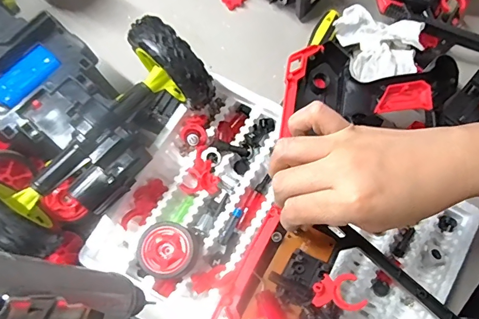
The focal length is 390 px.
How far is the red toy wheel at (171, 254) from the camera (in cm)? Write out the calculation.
Edges: (136, 250), (199, 250)
Actual size ≈ 6.5 cm
Size in the image = 199 - 136 = 63 px
Distance = focal length · actual size / size in the image = 390 · 6.5 / 63 = 40.2 cm
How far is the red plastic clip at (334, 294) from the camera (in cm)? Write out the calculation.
Edges: (311, 302), (368, 302)
Actual size ≈ 4.3 cm
Size in the image = 368 - 311 = 57 px
Distance = focal length · actual size / size in the image = 390 · 4.3 / 57 = 29.4 cm
